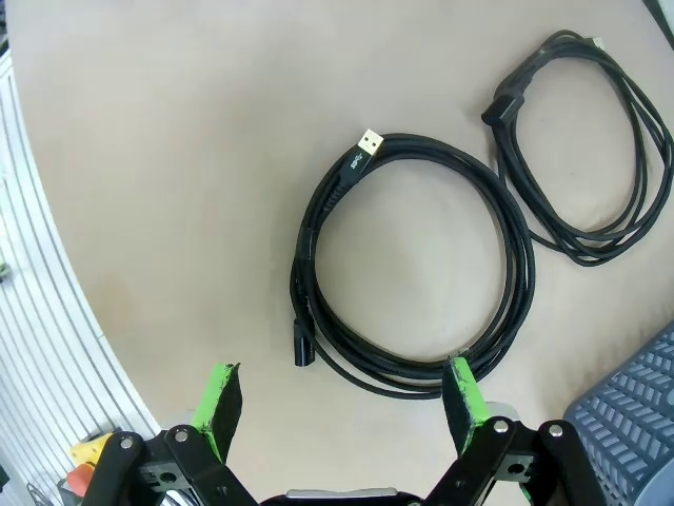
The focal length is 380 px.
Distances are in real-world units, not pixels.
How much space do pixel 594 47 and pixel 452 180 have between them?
0.173 metres

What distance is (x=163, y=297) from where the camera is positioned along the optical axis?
0.266 m

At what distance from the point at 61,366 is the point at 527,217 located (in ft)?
1.914

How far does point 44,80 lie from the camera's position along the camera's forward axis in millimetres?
257

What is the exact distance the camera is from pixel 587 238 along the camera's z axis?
0.770ft

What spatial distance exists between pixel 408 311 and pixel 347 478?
14.4 cm

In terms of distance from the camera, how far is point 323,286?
10.21 inches

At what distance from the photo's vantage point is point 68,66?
0.255m

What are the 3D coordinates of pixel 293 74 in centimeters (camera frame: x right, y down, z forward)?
(-3.2, -13.3, 24.9)

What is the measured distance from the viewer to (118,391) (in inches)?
16.60

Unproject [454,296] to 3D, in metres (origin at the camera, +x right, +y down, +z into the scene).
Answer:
(0.081, 0.025, 0.256)

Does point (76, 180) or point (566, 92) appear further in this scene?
point (76, 180)

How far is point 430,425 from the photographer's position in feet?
0.866

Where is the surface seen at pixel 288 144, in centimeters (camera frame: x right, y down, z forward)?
(-3.4, -8.0, 25.3)

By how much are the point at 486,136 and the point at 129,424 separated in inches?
20.53

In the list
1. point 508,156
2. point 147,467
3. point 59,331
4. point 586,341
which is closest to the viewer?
point 147,467

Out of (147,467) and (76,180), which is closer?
(147,467)

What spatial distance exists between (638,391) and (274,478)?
294mm

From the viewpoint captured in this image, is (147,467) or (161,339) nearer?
(147,467)

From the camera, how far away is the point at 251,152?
0.836 ft

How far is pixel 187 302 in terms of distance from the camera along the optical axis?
26.5cm

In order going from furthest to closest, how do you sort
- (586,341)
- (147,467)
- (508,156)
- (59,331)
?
(59,331) > (586,341) > (508,156) > (147,467)

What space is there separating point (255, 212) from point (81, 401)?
418mm
